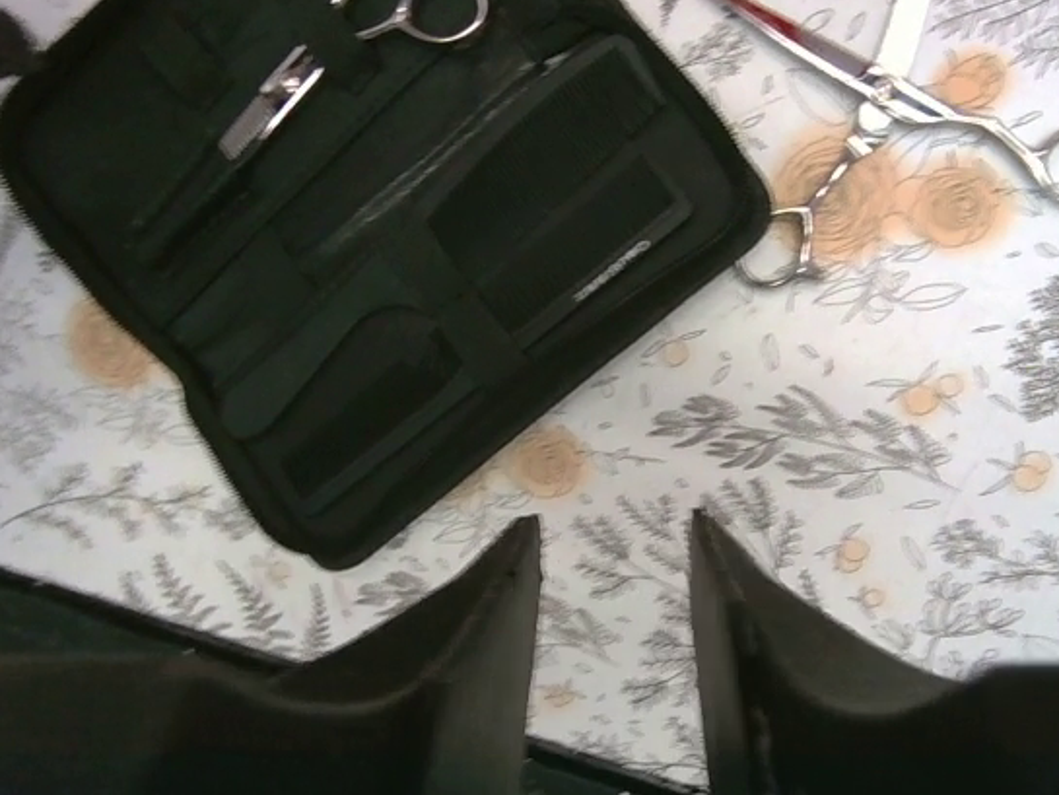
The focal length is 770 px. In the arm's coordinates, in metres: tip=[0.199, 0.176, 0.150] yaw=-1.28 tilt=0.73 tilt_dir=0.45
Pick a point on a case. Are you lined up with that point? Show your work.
Case: at (374, 292)
Where the gripper would land if lowered straight down: (671, 429)
Gap right in the picture ≈ -0.108 m
Gap up in the picture ≈ 0.050 m
Picture right, in the arm's axes = (cos(yaw), sin(yaw)) = (cos(-1.28), sin(-1.28)) = (0.287, -0.958)
Picture up, in the arm's axes = (-sin(yaw), cos(yaw)) = (0.958, 0.287)
Move = gap right × picture right + gap up × picture up = -0.108 × (0.287, -0.958) + 0.050 × (0.958, 0.287) = (0.017, 0.118) m
New position = tip + move = (0.199, 0.176) + (0.017, 0.118) = (0.216, 0.294) m
Length of the move = √(0.017² + 0.118²) = 0.119 m
Lined up (within 0.02 m)? 0.119 ≥ 0.02, so no
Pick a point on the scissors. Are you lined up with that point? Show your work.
Scissors: at (890, 102)
Where the gripper would land if lowered straight down: (671, 429)
Gap right in the picture ≈ 0.073 m
Gap up in the picture ≈ 0.113 m
Picture right, in the arm's axes = (cos(yaw), sin(yaw)) = (cos(-1.28), sin(-1.28)) = (0.287, -0.958)
Picture up, in the arm's axes = (-sin(yaw), cos(yaw)) = (0.958, 0.287)
Move = gap right × picture right + gap up × picture up = 0.073 × (0.287, -0.958) + 0.113 × (0.958, 0.287) = (0.129, -0.038) m
New position = tip + move = (0.199, 0.176) + (0.129, -0.038) = (0.328, 0.138) m
Length of the move = √(0.129² + (-0.038)²) = 0.134 m
Lined up (within 0.02 m)? 0.134 ≥ 0.02, so no
